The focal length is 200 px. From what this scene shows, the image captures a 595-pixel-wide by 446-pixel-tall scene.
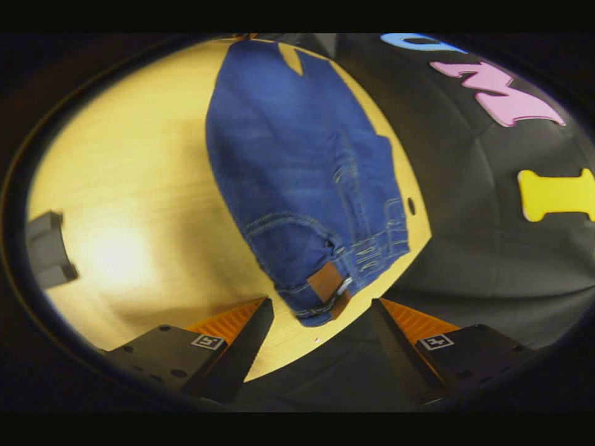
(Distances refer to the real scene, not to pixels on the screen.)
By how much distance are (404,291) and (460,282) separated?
0.204 m

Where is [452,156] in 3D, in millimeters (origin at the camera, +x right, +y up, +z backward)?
(389, 202, -364)

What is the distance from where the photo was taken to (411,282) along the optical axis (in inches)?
21.46

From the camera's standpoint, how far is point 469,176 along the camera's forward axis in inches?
13.50

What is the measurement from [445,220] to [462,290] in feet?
0.813

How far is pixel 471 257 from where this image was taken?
383mm

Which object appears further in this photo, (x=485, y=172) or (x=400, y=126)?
(x=400, y=126)

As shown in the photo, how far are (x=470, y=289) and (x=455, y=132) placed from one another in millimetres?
503

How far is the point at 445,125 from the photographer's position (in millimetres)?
342

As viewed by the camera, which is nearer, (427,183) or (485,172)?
(485,172)

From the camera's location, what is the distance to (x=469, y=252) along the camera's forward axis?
38.9 centimetres

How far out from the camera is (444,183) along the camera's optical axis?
1.355 feet

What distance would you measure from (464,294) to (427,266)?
0.166 m

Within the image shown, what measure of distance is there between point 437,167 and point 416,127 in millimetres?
141

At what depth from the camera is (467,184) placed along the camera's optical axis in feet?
1.164

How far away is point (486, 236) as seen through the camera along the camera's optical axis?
33.9 centimetres

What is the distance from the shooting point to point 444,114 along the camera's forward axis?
1.078 ft

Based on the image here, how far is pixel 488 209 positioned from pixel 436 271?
27.1cm

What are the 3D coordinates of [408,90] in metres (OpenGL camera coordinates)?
(0.288, 0.424, -0.361)

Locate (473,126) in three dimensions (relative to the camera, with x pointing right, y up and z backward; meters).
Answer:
(0.415, 0.279, -0.277)

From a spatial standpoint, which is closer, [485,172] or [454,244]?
[485,172]
